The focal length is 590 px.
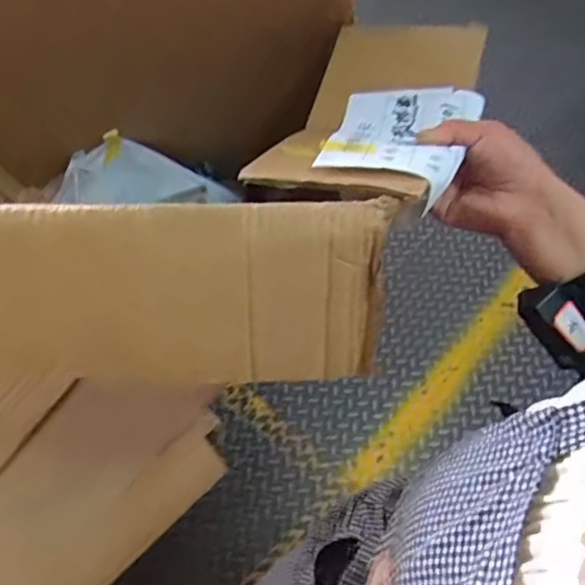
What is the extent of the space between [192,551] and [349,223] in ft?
3.743

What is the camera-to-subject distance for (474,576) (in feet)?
0.873

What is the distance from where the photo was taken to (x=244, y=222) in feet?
1.218

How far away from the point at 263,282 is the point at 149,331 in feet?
0.284

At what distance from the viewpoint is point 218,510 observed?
1.341 m

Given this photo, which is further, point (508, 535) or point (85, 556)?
point (85, 556)

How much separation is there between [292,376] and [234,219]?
0.123 meters

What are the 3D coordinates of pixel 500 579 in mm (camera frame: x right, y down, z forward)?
(89, 122, 253)

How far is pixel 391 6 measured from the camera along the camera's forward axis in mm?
700

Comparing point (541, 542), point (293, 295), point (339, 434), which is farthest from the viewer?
point (339, 434)

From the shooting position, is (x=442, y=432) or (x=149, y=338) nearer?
(x=149, y=338)

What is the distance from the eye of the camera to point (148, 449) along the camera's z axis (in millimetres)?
1131

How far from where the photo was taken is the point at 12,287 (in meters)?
0.394

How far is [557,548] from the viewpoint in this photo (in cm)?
24.3

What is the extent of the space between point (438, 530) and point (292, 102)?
0.533m

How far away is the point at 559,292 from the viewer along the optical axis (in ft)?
1.468

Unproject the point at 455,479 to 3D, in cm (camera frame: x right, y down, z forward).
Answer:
(8.6, 9.9, 31.5)

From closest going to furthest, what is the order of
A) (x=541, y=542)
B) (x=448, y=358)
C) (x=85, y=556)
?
(x=541, y=542) < (x=85, y=556) < (x=448, y=358)

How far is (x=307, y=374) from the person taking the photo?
42.1cm

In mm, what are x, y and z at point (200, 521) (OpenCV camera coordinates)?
(-206, 511, 1326)

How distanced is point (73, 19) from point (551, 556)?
2.020ft

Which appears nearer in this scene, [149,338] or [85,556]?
[149,338]

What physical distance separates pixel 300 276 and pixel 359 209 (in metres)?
0.057
